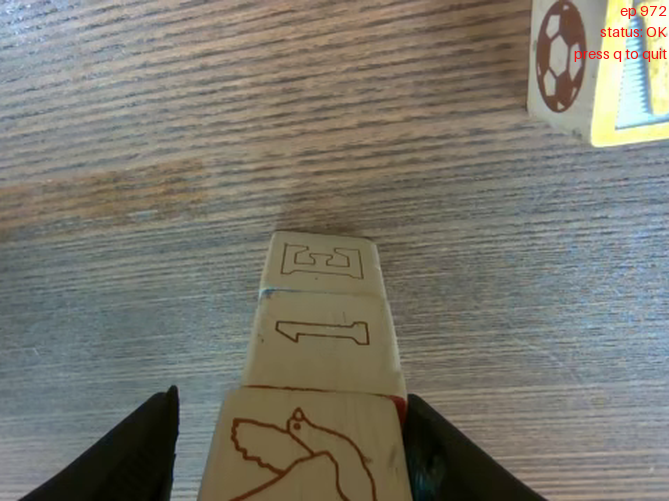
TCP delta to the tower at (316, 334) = Right 1 cm; up 2 cm; forward 0 cm
